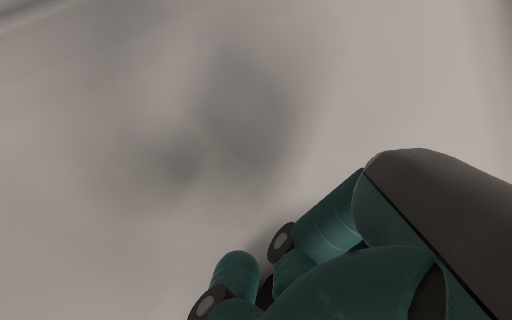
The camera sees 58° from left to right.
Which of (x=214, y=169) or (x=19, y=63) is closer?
(x=19, y=63)

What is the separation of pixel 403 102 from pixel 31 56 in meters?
0.159

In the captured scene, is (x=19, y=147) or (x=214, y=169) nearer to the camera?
(x=19, y=147)

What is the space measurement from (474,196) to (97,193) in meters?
0.142

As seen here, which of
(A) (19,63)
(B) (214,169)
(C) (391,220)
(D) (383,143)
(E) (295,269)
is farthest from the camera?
(D) (383,143)

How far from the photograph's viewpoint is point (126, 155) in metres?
0.182

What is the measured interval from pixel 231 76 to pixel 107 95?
1.95 inches

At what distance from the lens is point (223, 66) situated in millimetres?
187

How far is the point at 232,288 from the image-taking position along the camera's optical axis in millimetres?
144

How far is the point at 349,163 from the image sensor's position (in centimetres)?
21.5

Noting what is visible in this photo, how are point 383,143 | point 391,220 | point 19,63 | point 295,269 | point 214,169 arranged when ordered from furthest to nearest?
point 383,143, point 214,169, point 19,63, point 295,269, point 391,220

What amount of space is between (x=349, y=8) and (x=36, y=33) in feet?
0.411

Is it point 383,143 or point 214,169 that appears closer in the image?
point 214,169

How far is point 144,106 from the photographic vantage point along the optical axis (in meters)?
0.180

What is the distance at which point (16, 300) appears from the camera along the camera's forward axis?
0.181m

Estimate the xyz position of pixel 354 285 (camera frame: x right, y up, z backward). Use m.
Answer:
(0.018, -0.023, -0.083)

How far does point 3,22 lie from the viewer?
0.158 metres

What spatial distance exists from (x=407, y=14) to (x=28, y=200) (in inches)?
7.01

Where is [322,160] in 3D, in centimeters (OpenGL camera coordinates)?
(3.0, 0.0, -21.0)

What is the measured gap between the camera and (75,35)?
167 mm

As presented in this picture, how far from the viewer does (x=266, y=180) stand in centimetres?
20.4

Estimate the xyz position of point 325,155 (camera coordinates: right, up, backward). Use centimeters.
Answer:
(3.2, 0.2, -21.0)

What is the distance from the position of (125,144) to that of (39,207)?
0.132 ft
